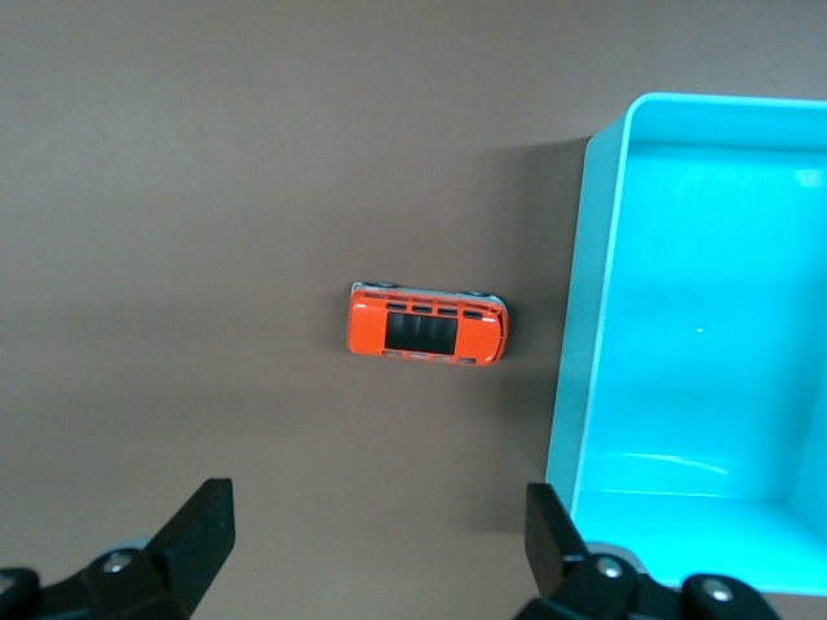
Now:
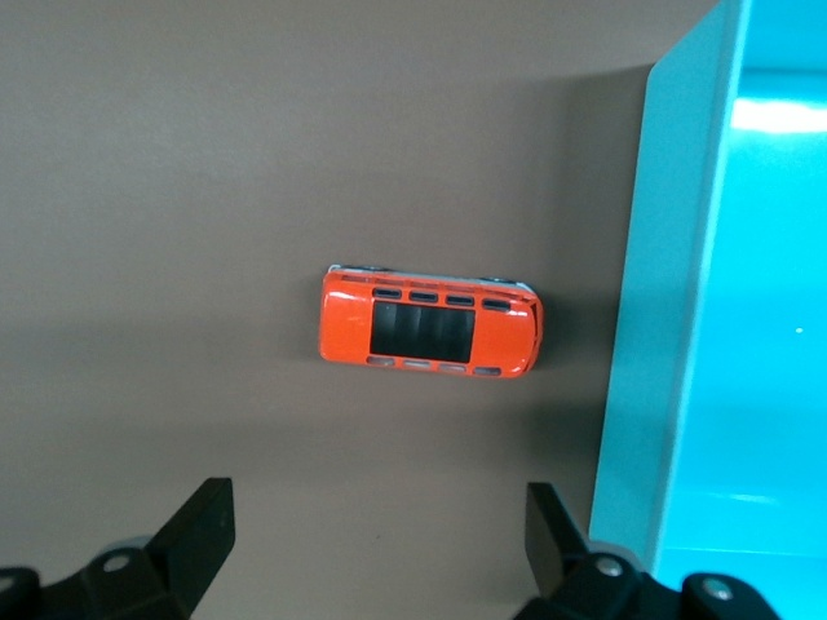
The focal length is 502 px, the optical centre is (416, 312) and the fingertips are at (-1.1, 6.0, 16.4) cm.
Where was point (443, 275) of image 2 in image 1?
[436, 289]
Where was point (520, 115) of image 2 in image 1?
[493, 173]
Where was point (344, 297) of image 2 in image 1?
[366, 308]
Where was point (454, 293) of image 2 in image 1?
[443, 306]
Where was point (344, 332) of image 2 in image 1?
[366, 333]
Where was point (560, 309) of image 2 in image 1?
[522, 313]
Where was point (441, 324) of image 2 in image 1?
[434, 328]
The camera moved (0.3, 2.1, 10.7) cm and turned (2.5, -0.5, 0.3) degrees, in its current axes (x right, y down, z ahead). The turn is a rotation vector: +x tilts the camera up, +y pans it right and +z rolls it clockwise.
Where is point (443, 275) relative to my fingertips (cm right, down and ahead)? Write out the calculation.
Match in image 1: (436, 289)
Lens distortion: small
With the camera's turn undone = (436, 289) rotated by (-2.5, 0.5, -0.3) degrees = (440, 311)
Shift in y = 311 − 275 = 36 px
Pixels from centre = 311 − 312 = -1 px
Depth = (focal length × move down − pixels from centre × move ahead) / shift = (502 × 2.1 − (-1) × 10.7) / 36 = (1054.2 − (-10.7)) / 36 = 1064.9 / 36 = 29.6 cm
Right of the camera = (x − centre x) × depth / focal length = (443 − 416) × 29.6 / 502 = 1.6 cm
Down from the camera = (y − centre y) × depth / focal length = (275 − 312) × 29.6 / 502 = -2.2 cm
Offset = (right, down, depth) − fingertips = (1.6, -2.2, 29.6) − (-1.1, 6.0, 16.4) = (2.7, -8.2, 13.2) cm
If I closed now, would that point be between the fingertips? no
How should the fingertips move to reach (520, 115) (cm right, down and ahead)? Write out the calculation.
Match in image 1: (493, 173)
Lens distortion: small
With the camera's turn undone = (493, 173) rotated by (-2.5, 0.5, -0.3) degrees = (496, 196)
Shift in y = 196 − 115 = 81 px
Pixels from centre = 196 − 312 = -116 px
Depth = (focal length × move down − pixels from centre × move ahead) / shift = (502 × 2.1 − (-116) × 10.7) / 81 = (1054.2 − (-1241.2)) / 81 = 2295.4 / 81 = 28.3 cm
Right of the camera = (x − centre x) × depth / focal length = (520 − 416) × 28.3 / 502 = 5.9 cm
Down from the camera = (y − centre y) × depth / focal length = (115 − 312) × 28.3 / 502 = -11.1 cm
Offset = (right, down, depth) − fingertips = (5.9, -11.1, 28.3) − (-1.1, 6.0, 16.4) = (7.0, -17.1, 11.9) cm
If I closed now, would that point be between the fingertips? no
